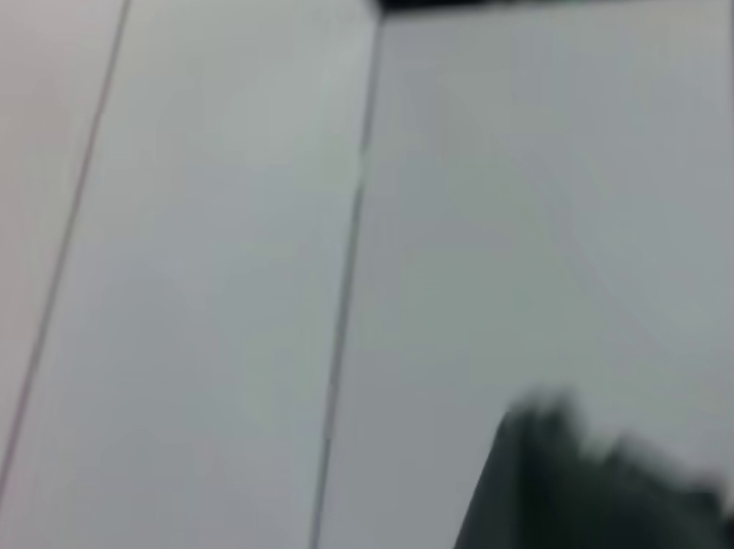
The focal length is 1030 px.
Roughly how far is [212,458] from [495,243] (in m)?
0.353

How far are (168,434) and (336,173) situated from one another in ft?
1.290

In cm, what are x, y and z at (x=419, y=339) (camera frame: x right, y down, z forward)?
(4.9, 6.1, 96.6)

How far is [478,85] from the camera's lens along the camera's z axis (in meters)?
1.101

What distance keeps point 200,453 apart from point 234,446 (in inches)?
1.72

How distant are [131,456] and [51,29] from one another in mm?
299

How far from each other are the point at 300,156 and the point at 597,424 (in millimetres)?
379

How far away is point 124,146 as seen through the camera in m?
0.771

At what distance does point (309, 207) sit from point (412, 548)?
338mm

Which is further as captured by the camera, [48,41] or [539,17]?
[539,17]

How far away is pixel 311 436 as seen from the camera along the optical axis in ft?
3.107

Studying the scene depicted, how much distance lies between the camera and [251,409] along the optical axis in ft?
2.857

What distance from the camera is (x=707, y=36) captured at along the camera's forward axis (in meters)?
1.051

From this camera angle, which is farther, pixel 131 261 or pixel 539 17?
pixel 539 17

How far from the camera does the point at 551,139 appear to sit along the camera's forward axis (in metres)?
1.041

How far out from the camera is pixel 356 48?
1.150 meters

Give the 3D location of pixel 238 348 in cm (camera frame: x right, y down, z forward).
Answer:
(-10.8, 6.2, 87.1)

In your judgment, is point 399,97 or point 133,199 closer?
point 133,199

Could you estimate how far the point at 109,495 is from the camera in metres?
0.709

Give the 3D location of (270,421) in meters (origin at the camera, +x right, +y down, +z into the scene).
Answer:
(-0.083, 0.126, 0.885)

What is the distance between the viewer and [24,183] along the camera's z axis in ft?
2.243
